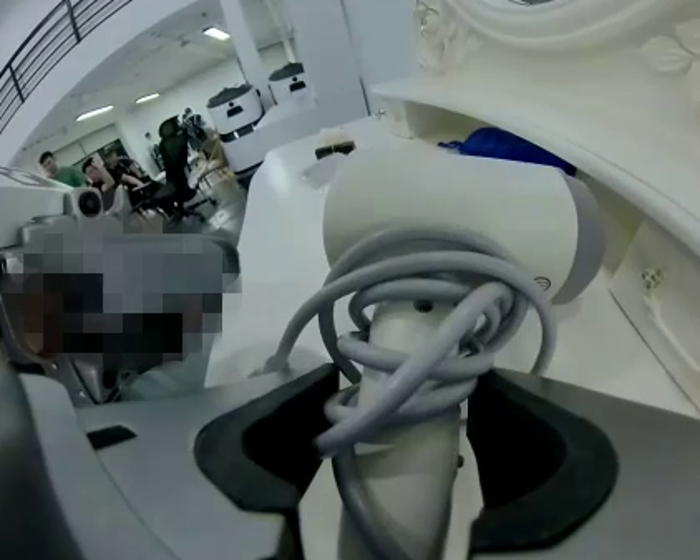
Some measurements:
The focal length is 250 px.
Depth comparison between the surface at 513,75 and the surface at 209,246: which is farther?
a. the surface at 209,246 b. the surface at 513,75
b
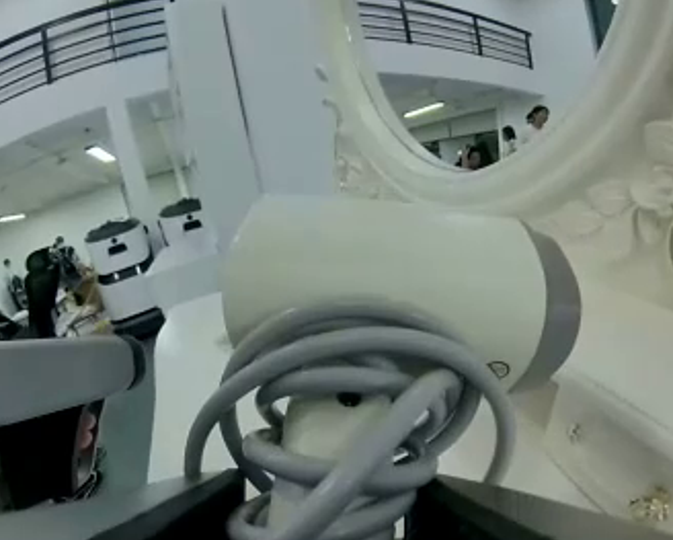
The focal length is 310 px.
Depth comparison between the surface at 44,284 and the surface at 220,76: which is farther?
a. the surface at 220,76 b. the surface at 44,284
b
